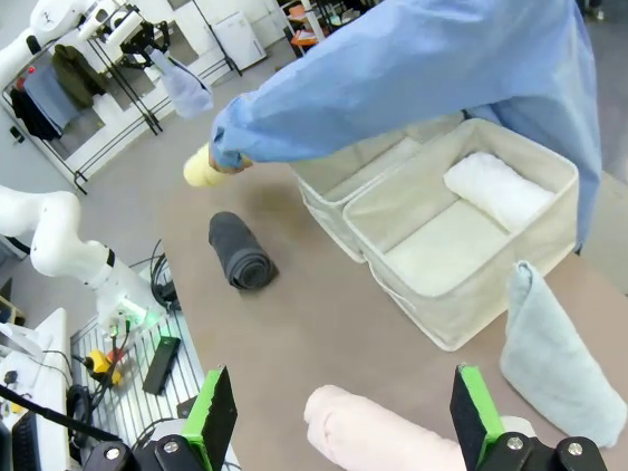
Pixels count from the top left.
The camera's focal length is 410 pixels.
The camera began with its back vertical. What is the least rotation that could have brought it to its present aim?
43°
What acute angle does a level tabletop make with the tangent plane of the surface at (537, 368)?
78°
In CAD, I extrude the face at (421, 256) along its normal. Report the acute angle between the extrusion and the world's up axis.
1°
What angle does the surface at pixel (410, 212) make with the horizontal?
87°
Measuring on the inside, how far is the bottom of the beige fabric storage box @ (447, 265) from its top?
13.4 cm
